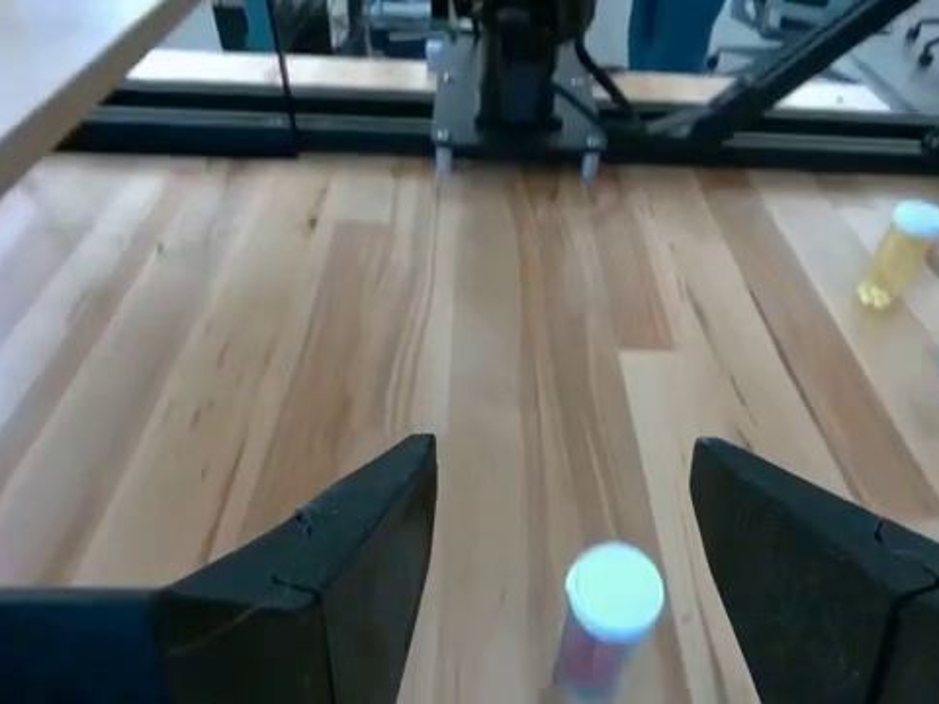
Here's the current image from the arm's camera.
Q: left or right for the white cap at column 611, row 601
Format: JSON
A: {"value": "right"}
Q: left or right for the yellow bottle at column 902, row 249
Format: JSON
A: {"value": "right"}
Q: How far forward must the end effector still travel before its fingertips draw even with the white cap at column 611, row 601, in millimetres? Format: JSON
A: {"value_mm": 46}
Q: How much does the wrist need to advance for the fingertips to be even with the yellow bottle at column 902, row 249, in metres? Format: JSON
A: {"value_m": 0.247}
